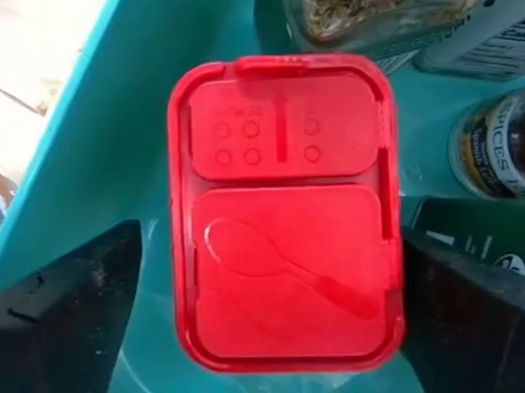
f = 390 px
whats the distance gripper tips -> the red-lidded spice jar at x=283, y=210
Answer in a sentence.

From the fingertips, the distance to the red-lidded spice jar at x=283, y=210 comes to 3.1 cm.

